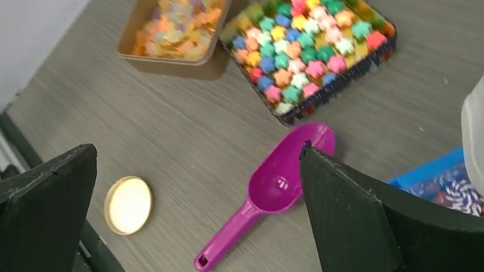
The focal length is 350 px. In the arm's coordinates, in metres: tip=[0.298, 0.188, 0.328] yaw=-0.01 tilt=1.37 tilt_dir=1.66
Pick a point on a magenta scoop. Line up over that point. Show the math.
Magenta scoop: at (274, 188)
Spot straight below the gripper: (318, 241)
Error right in the picture ~ -0.039 m
Error up in the picture ~ 0.059 m
Picture right, in the arm's axes = (cos(yaw), sin(yaw)) = (cos(-0.01), sin(-0.01)) = (1.000, -0.010)
Picture up, in the arm's axes = (-sin(yaw), cos(yaw)) = (0.010, 1.000)
Move = error right * picture right + error up * picture up = -0.039 * (1.000, -0.010) + 0.059 * (0.010, 1.000) = (-0.038, 0.059) m
Goal = tip + move = (0.298, 0.188) + (-0.038, 0.059) = (0.260, 0.247) m
Distance to move = sqrt((-0.038)**2 + 0.059**2) = 0.070 m
Lined up to begin with (within 0.02 m)? 0.070 >= 0.02, so no
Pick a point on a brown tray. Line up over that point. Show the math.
Brown tray: at (210, 66)
Spot straight below the gripper: (318, 241)
Error right in the picture ~ -0.111 m
Error up in the picture ~ 0.243 m
Picture right, in the arm's axes = (cos(yaw), sin(yaw)) = (cos(-0.01), sin(-0.01)) = (1.000, -0.010)
Picture up, in the arm's axes = (-sin(yaw), cos(yaw)) = (0.010, 1.000)
Move = error right * picture right + error up * picture up = -0.111 * (1.000, -0.010) + 0.243 * (0.010, 1.000) = (-0.109, 0.244) m
Goal = tip + move = (0.298, 0.188) + (-0.109, 0.244) = (0.189, 0.432) m
Distance to move = sqrt((-0.109)**2 + 0.244**2) = 0.267 m
Lined up to begin with (within 0.02 m)? 0.267 >= 0.02, so no
